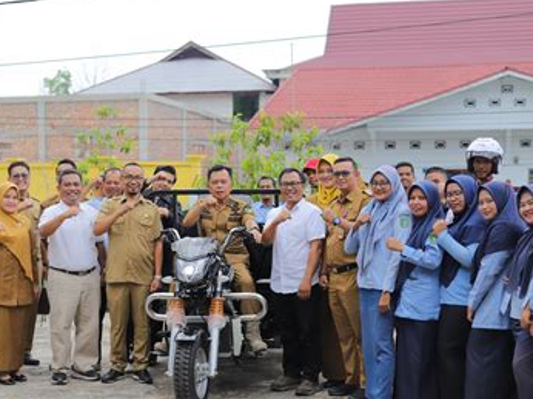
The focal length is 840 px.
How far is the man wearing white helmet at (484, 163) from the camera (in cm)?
573.4
